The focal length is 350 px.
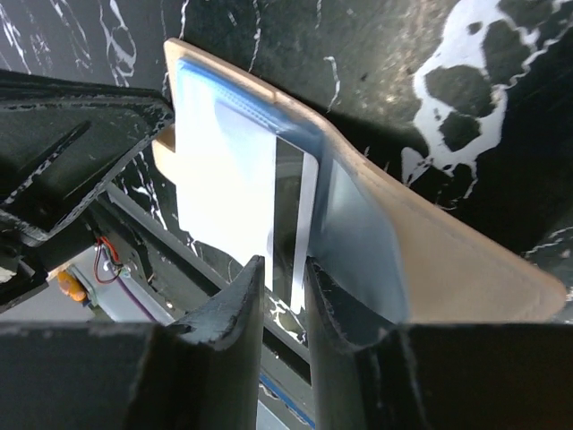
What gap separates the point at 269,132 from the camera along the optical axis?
0.122m

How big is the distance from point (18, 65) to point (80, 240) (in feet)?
0.525

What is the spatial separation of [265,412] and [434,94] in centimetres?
35.9

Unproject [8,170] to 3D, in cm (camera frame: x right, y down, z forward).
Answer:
(-11.8, -2.0, 14.6)

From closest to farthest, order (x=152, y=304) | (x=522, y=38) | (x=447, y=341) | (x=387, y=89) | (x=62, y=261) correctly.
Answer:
(x=447, y=341) → (x=522, y=38) → (x=387, y=89) → (x=62, y=261) → (x=152, y=304)

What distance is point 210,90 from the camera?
131 millimetres

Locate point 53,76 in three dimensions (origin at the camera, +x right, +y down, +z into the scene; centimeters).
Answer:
(-16.7, -10.0, 24.4)

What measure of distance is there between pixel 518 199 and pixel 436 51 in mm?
43

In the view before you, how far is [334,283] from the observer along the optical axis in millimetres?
108

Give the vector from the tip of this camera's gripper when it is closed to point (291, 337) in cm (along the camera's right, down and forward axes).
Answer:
(0.3, 5.9, 8.3)

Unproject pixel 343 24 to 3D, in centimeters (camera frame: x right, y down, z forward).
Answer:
(1.4, -5.3, 9.5)

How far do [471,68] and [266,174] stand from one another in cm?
7.4

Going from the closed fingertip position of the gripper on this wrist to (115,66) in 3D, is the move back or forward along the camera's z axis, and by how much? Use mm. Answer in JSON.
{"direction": "forward", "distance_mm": 34}

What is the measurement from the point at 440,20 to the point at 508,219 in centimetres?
5.5

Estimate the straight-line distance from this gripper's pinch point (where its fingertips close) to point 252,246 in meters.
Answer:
0.019

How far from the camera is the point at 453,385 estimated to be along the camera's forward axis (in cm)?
3.1

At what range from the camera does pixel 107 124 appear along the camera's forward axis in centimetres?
15.3

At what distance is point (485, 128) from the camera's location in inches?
3.39

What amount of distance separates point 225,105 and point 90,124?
6.4cm

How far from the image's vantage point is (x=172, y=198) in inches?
9.01

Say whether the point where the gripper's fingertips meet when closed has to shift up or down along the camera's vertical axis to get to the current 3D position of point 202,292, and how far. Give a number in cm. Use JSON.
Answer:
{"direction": "down", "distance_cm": 4.1}

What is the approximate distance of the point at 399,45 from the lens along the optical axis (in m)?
0.088

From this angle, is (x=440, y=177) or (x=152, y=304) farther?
(x=152, y=304)

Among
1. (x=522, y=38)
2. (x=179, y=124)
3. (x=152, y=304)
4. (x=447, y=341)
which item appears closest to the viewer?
(x=447, y=341)

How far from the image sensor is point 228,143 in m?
0.138

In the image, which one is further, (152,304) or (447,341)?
(152,304)
